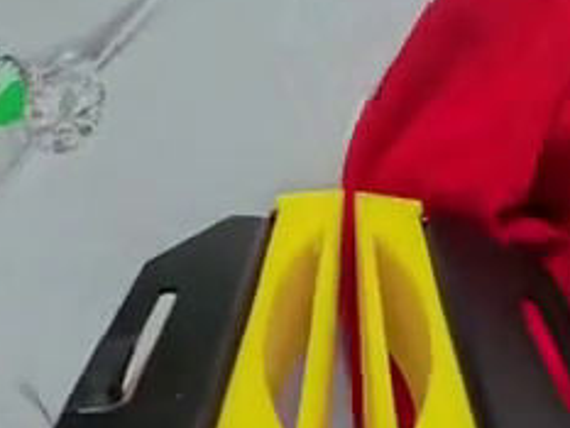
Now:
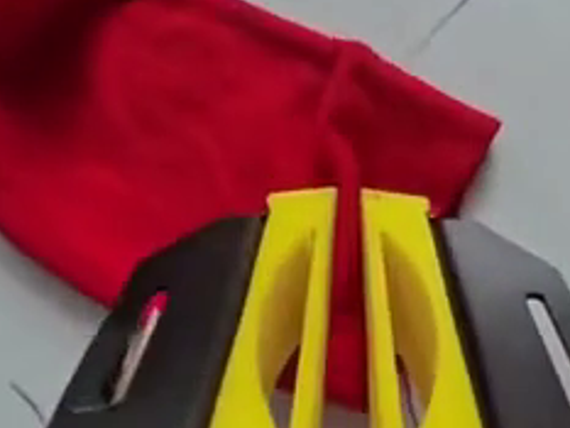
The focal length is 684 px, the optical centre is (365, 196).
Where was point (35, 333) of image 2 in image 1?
out of view
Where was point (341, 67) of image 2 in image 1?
out of view
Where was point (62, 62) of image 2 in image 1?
out of view
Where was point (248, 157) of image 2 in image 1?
out of view
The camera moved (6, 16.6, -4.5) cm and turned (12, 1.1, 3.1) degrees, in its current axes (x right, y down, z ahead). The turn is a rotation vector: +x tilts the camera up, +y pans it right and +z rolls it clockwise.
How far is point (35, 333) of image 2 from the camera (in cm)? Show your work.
Match in image 1: out of view, so can't triangulate
Estimated depth ~ 17.8 cm
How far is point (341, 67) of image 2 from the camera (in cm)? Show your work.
Match in image 1: out of view, so can't triangulate
Estimated depth ~ 17.5 cm
